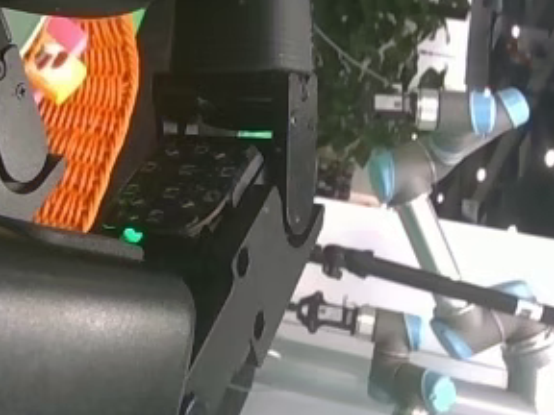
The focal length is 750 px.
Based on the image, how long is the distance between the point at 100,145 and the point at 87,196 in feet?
0.138

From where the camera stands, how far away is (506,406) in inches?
65.29

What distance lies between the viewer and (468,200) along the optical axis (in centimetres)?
537.1

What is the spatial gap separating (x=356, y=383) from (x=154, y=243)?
1.567 metres

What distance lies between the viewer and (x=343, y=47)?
406.7 cm

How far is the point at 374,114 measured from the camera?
4.268 ft

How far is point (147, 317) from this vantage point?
97 millimetres

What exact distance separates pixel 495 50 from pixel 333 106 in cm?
221.2

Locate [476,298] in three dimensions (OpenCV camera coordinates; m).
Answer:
(0.237, 0.107, 0.948)

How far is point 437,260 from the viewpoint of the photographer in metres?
1.692

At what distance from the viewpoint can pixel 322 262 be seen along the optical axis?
3.042 feet

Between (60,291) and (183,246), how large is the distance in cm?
4.4

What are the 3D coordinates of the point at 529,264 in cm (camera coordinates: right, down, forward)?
(63.1, 13.6, 197.9)

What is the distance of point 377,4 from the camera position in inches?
153.43

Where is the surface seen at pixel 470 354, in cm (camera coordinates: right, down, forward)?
(40.9, 30.9, 170.0)

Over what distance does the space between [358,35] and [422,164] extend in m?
2.519

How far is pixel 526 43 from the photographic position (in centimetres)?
559.1
